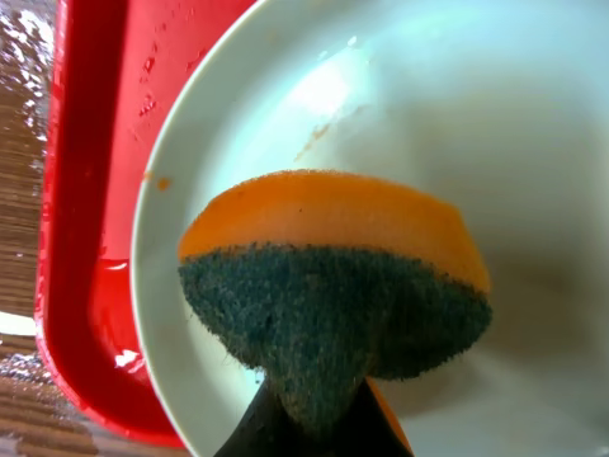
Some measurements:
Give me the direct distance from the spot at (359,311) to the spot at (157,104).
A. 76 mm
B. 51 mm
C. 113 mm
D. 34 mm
C
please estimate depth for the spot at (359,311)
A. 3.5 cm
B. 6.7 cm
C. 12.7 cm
B
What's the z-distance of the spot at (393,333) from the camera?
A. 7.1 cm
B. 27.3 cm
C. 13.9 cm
A
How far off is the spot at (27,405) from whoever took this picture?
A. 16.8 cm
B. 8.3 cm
A
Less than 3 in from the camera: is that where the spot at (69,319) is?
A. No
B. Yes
A
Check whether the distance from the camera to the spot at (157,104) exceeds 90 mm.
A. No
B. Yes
B
